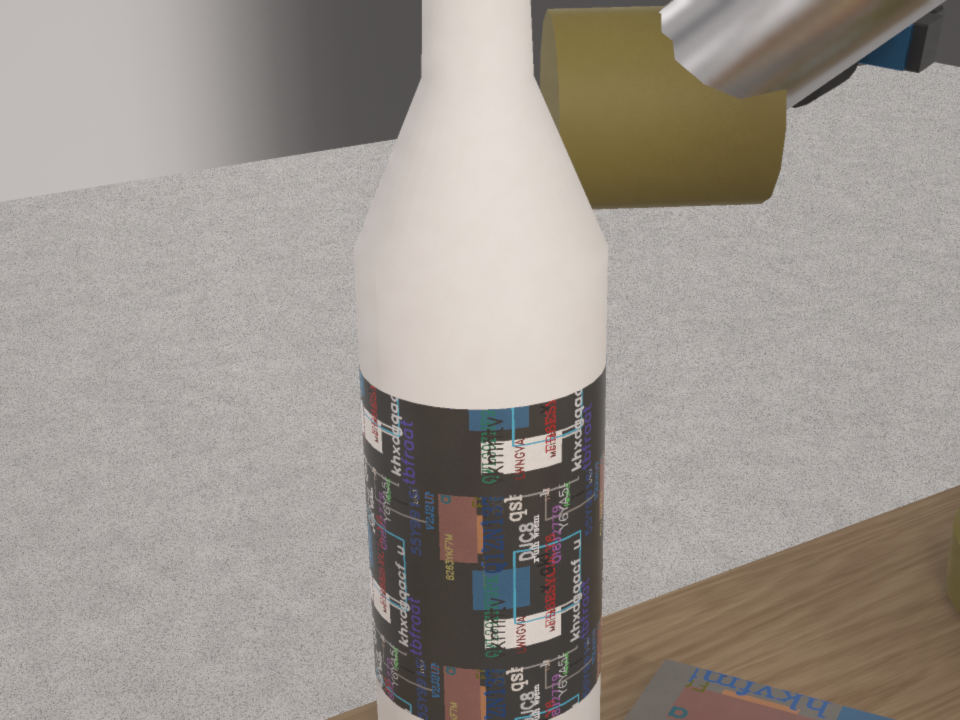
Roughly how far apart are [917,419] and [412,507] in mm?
2569

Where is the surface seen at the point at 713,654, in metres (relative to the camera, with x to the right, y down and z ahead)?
(0.090, 0.114, 0.555)

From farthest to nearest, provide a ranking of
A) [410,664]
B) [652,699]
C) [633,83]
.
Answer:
[633,83] → [652,699] → [410,664]

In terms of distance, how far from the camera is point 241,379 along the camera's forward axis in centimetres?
308.5

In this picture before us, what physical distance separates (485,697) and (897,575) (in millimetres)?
239

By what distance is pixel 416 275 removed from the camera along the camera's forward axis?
0.398 meters

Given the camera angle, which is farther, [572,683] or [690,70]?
[690,70]

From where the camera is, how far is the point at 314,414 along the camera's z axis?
291.0cm

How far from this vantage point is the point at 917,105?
5446mm

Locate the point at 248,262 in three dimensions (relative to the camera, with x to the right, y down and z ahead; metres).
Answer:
(-0.617, -0.260, 3.826)

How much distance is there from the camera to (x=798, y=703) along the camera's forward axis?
1.666 feet

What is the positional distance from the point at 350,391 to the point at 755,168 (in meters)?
2.481

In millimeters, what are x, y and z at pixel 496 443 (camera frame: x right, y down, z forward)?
(5, 24, 412)

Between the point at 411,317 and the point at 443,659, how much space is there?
11.2 centimetres

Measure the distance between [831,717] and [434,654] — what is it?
0.152 meters

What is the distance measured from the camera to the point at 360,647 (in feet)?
6.991

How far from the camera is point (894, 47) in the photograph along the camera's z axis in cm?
73.9

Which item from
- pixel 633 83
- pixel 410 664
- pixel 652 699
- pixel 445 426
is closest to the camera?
pixel 445 426

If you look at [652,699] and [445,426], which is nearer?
[445,426]

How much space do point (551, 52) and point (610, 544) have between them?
188.7 cm

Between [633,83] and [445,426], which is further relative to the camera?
[633,83]

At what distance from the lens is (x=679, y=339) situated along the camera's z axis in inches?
128.24

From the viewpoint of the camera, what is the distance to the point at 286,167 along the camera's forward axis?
474.7 cm
